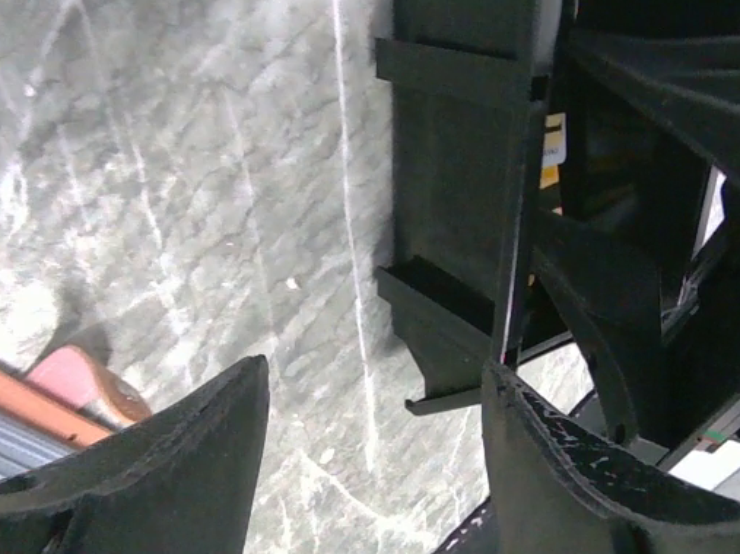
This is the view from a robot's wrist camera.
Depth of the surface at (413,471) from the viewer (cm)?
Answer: approx. 33.9 centimeters
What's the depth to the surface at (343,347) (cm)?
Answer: approx. 27.7 centimeters
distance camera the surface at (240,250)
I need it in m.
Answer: approx. 0.230 meters
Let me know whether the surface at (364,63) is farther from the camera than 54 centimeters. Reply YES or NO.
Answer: NO
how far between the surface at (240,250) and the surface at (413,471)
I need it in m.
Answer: approx. 0.174 meters
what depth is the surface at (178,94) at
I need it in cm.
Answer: approx. 19.9 centimeters
